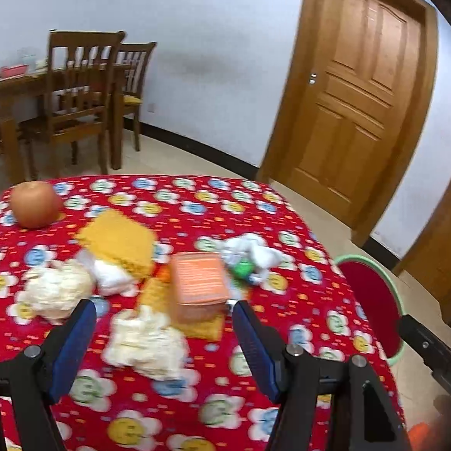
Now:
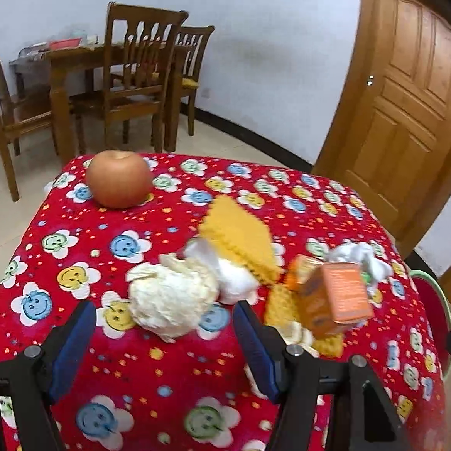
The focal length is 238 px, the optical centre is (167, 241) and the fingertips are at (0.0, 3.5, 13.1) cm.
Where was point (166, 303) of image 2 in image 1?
[42, 292]
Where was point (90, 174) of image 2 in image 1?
[12, 202]
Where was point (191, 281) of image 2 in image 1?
[64, 277]
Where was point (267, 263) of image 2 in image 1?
[136, 261]
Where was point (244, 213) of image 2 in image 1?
[130, 221]
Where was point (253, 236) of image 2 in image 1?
[129, 240]
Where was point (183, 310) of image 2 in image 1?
[56, 298]
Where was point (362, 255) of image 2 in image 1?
[247, 245]
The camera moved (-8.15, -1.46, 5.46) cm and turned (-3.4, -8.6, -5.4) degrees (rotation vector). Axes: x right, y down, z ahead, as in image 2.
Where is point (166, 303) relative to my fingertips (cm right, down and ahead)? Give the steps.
Same point in image 1: (42, 292)
Lens distortion: too large to triangulate
Depth ≈ 14.3 cm
Right of the camera = (x − centre x) × depth ÷ focal length = (166 − 167) × 14.3 ÷ 238 = -0.1 cm
Down from the camera = (y − centre y) × depth ÷ focal length = (303 − 241) × 14.3 ÷ 238 = 3.7 cm
From the fingertips = (right, down, depth) − fingertips = (-0.1, 3.7, 14.3) − (0.0, 3.5, 13.1) = (-0.1, 0.2, 1.2) cm
Between the fingers? maybe
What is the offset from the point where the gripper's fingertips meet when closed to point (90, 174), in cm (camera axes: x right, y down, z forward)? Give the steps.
Same point in image 1: (12, 202)
Lens distortion: too large to triangulate
Depth ≈ 24.3 cm
Right of the camera ≈ -8.4 cm
Down from the camera ≈ -7.3 cm
From the fingertips = (right, down, depth) − fingertips = (-8.4, -7.3, 24.3) − (0.0, 3.5, 13.1) = (-8.4, -10.8, 11.2) cm
Between the fingers? no
